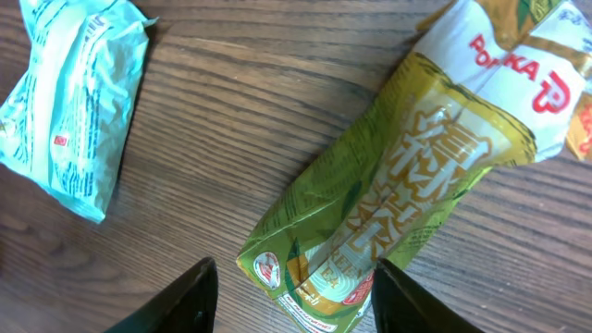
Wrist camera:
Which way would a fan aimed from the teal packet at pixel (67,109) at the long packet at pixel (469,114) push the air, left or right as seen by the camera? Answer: right
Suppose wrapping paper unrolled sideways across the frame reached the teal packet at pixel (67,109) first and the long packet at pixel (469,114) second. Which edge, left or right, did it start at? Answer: left
